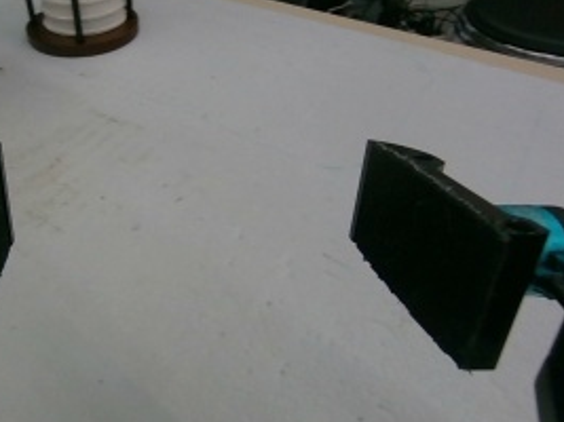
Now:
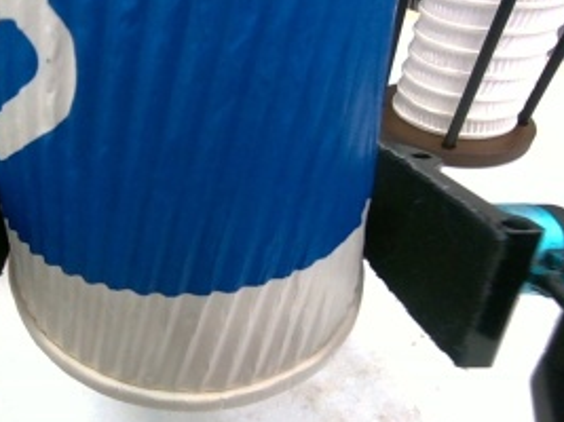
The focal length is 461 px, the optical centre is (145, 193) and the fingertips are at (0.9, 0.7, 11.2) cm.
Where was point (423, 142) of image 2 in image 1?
[66, 43]
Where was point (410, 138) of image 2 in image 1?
[59, 43]
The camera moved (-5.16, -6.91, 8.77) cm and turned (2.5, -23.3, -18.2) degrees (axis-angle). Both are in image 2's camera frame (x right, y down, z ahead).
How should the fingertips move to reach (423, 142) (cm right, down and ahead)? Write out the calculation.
In image 1: (66, 43)
Lens distortion: small
Without the rotation = (66, 43) rotated by (-2.5, 23.3, 18.2) degrees = (303, 73)
Parallax in x = 303 - 423 = -120 px
Pixels from centre = 303 - 145 = 158 px
Depth = (focal length × move right - pixels from centre × move ahead) / parallax = (461 × (-5.16) - 158 × 8.77) / (-120) = (-2378.76 - 1385.66) / (-120) = -3764.42 / (-120) = 31.4 cm
Right of the camera ≈ 19.1 cm
Down from the camera ≈ -3.5 cm
Offset = (right, down, depth) - fingertips = (19.1, -3.5, 31.4) - (0.9, 0.7, 11.2) = (18.2, -4.2, 20.2) cm
Between the fingers? no
